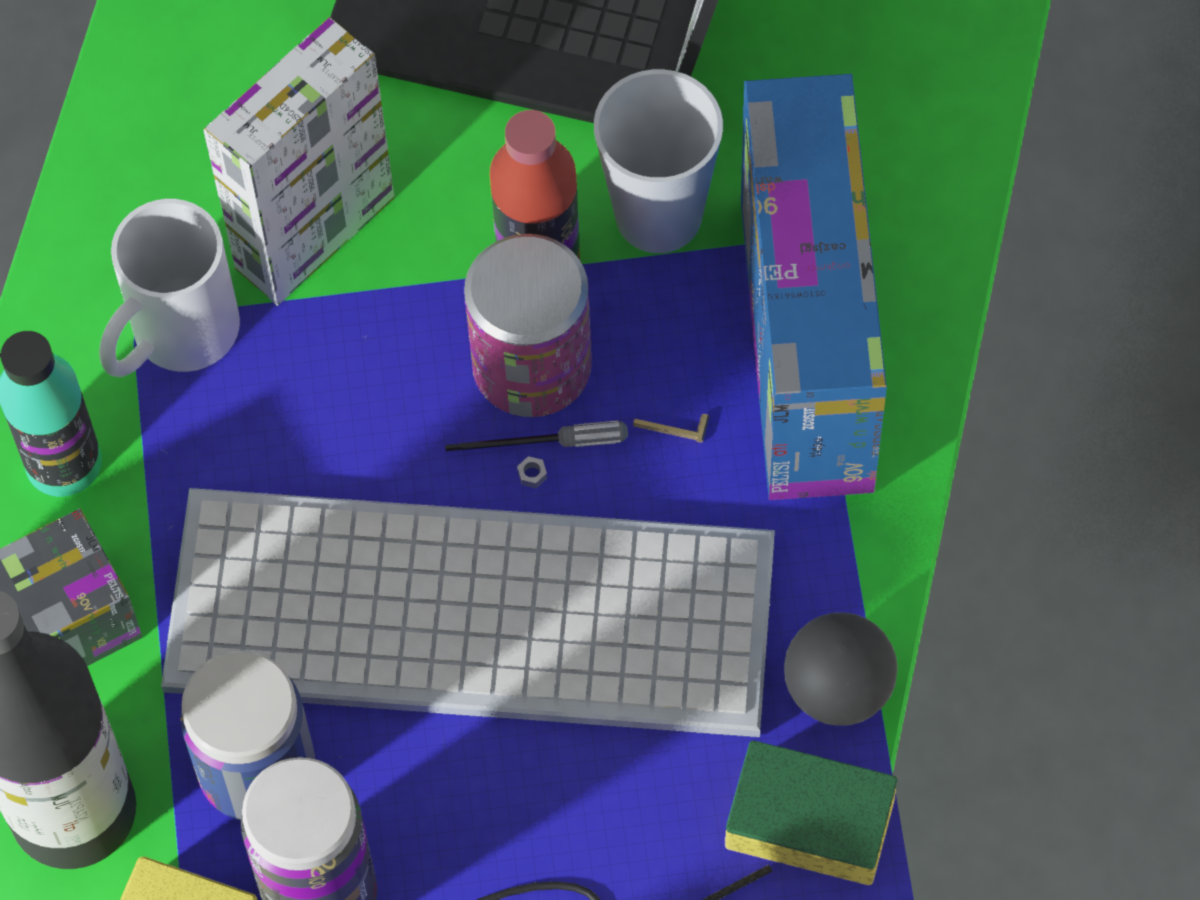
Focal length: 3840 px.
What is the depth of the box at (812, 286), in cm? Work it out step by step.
Physical size: about 25.5 cm
Edge pixels: (793, 78), (832, 495)
Size in the image = sqrt((832 - 793)^2 + (495 - 78)^2) = 419 px
Distance = focal length * physical size / size in the image = 3840 * 25.5 / 419 = 233.7 cm
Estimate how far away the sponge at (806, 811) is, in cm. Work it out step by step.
Physical size: about 9.0 cm
Edge pixels: (735, 793), (885, 831)
Size in the image = sqrt((885 - 735)^2 + (831 - 793)^2) = 155 px
Distance = focal length * physical size / size in the image = 3840 * 9.0 / 155 = 223.0 cm
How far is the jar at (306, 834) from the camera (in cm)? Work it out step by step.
Physical size: about 6.6 cm
Edge pixels: (246, 848), (363, 822)
Size in the image = sqrt((363 - 246)^2 + (848 - 822)^2) = 120 px
Distance = focal length * physical size / size in the image = 3840 * 6.6 / 120 = 211.2 cm
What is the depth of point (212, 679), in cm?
218.5
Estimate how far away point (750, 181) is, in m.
2.307
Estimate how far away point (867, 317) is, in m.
2.228
